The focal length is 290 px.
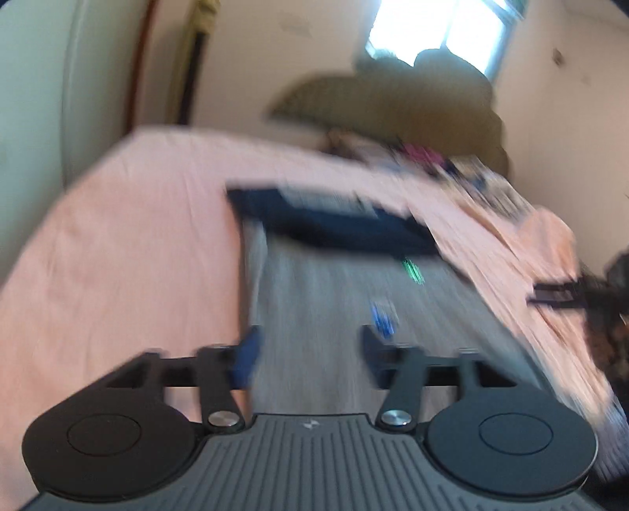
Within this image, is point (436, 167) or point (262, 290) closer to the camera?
point (262, 290)

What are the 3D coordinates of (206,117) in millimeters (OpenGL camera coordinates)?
(-543, 761, -1364)

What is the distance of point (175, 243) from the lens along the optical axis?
33.1 cm

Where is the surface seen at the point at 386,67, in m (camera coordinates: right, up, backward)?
(0.442, 1.113, -1.381)

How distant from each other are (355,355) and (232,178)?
39.2cm

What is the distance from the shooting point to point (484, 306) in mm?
421

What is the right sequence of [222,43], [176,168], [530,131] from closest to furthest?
[176,168] → [222,43] → [530,131]

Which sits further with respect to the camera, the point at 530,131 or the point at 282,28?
the point at 530,131

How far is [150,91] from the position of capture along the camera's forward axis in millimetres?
1182

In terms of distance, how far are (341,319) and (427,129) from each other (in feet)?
5.976

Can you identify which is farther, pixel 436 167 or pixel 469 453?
pixel 436 167

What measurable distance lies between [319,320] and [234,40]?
1.493 m

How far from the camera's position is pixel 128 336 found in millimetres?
215

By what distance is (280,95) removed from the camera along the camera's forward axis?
4.558 ft

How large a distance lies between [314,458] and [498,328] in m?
0.450

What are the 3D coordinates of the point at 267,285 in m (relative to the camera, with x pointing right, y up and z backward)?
(-0.046, -0.026, -0.321)

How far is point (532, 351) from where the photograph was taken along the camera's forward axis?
360 mm

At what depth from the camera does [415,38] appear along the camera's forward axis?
135.1cm

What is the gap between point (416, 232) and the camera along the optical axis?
532mm

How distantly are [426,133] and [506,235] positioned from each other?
122.3 cm

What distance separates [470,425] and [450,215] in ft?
2.661

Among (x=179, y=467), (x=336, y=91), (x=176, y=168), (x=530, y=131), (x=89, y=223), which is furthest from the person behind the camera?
(x=530, y=131)

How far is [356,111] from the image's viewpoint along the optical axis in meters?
1.519
